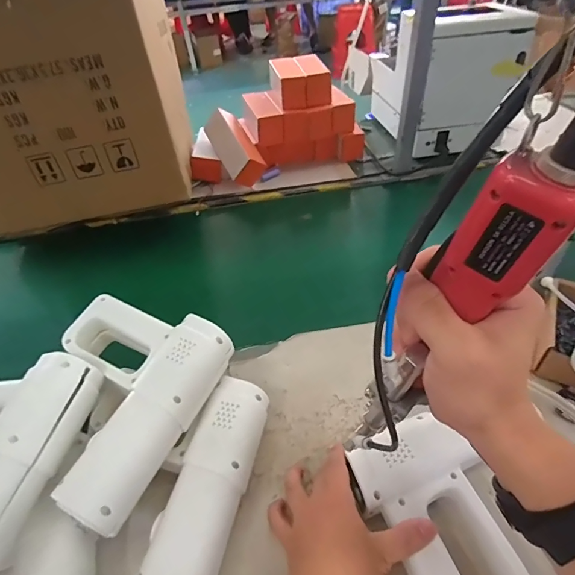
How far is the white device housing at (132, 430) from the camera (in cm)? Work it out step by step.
Endpoints: (192, 313), (62, 510)
Actual size ≈ 24.6 cm
Apparent size = √((192 - 62)² + (510 - 313)²) = 236 px
Focal length ≈ 400 px
Distance = focal length · actual size / apparent size = 400 · 24.6 / 236 = 41.7 cm
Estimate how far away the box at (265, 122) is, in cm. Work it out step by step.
Endpoints: (262, 91), (262, 146)
Actual size ≈ 12.8 cm
Apparent size = 146 - 91 = 55 px
Distance = focal length · actual size / apparent size = 400 · 12.8 / 55 = 93.1 cm
